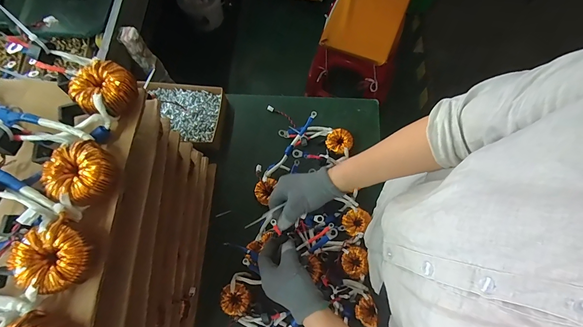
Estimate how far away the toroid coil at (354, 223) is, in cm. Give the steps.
Edge pixels: (362, 208), (348, 234)
Physical size: about 5.9 cm
Apparent size = sqrt((362 - 348)^2 + (234 - 208)^2) = 30 px
Focal length: about 300 px
Depth = focal length * physical size / apparent size = 300 * 5.9 / 30 = 59.0 cm
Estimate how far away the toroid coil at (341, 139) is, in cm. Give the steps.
Edge pixels: (325, 141), (353, 141)
Physical size: about 6.3 cm
Apparent size = 353 - 325 = 28 px
Depth = focal length * physical size / apparent size = 300 * 6.3 / 28 = 67.5 cm
